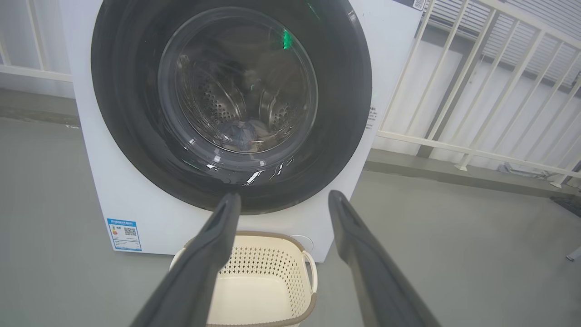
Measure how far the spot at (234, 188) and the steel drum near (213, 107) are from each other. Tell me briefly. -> Looks like 166 mm.
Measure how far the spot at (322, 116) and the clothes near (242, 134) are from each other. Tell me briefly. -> Looks like 172 mm.
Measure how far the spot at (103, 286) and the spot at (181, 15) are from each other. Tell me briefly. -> Looks like 567 mm.
